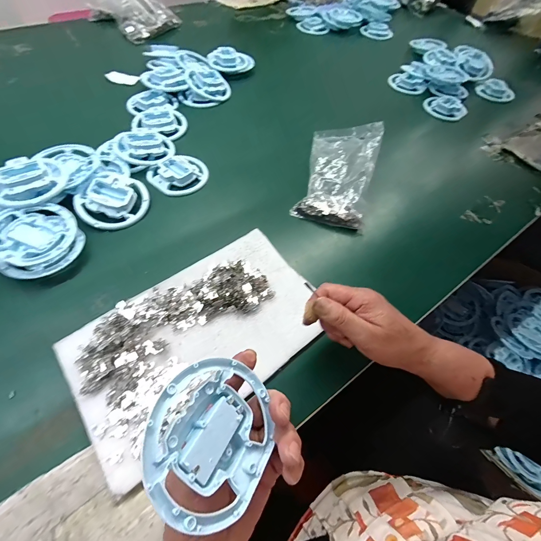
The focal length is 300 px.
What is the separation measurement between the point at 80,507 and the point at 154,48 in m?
0.906

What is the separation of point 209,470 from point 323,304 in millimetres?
175

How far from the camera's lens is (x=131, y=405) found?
0.315 meters

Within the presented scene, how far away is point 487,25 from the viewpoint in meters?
1.031

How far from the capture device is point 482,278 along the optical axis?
2.677ft

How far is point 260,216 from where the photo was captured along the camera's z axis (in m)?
0.528

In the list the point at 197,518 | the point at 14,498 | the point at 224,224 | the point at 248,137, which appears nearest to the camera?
the point at 197,518

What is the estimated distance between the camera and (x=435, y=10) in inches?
44.50

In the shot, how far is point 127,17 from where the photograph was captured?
86.1 centimetres

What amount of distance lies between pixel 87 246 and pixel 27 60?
679 mm

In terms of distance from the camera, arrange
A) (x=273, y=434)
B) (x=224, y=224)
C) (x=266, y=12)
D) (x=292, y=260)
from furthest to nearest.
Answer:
(x=266, y=12)
(x=224, y=224)
(x=292, y=260)
(x=273, y=434)

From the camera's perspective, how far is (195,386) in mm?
213

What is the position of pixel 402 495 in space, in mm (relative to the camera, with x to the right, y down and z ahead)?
(159, 272, 357)

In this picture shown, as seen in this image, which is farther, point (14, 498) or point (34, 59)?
point (34, 59)

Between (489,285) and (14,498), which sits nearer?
(14,498)

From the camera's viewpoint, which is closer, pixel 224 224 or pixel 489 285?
pixel 224 224

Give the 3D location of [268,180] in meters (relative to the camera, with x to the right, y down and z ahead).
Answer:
(-0.005, -0.172, 0.567)

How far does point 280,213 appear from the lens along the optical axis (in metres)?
0.524

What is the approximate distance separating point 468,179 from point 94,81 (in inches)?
41.50

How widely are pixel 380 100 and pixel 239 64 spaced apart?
624mm

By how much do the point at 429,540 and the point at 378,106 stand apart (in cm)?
126.5

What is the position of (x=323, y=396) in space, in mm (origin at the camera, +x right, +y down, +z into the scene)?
(79, 189, 444)

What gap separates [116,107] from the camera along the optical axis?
794 millimetres
